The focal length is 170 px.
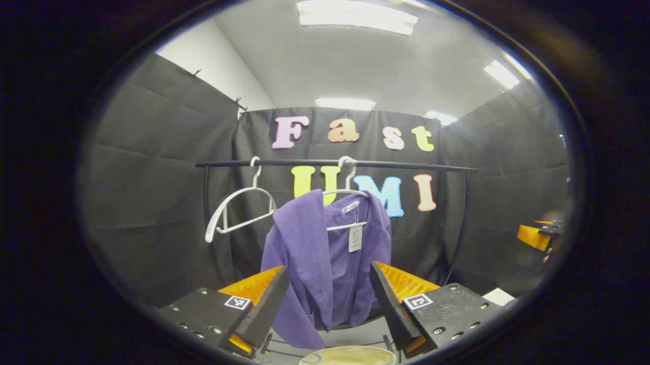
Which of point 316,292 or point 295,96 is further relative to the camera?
point 295,96

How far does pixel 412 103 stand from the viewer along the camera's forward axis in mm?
2467

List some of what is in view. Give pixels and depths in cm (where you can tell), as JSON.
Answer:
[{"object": "rail", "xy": [335, 163], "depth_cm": 41.9}, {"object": "white hanger", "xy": [346, 190]}]

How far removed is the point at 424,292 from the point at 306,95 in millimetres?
3282

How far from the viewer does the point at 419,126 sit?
3.891ft

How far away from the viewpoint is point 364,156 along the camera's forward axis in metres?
1.141

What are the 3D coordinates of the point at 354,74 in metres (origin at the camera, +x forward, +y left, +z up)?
(1.895, -0.461, 1.936)

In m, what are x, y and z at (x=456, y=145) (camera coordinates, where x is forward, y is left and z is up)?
(0.952, -1.080, 0.373)

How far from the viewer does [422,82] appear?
1.754 meters

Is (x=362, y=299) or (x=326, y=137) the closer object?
(x=362, y=299)

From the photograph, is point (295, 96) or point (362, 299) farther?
point (295, 96)

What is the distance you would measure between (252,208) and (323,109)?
41.76 inches

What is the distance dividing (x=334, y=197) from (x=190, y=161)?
0.986 m

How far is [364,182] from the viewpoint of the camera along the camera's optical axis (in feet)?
3.421

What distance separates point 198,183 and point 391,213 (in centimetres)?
128.4

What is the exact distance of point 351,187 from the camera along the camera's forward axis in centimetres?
106.7

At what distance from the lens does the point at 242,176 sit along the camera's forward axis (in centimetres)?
107.3

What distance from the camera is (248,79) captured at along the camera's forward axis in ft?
5.191
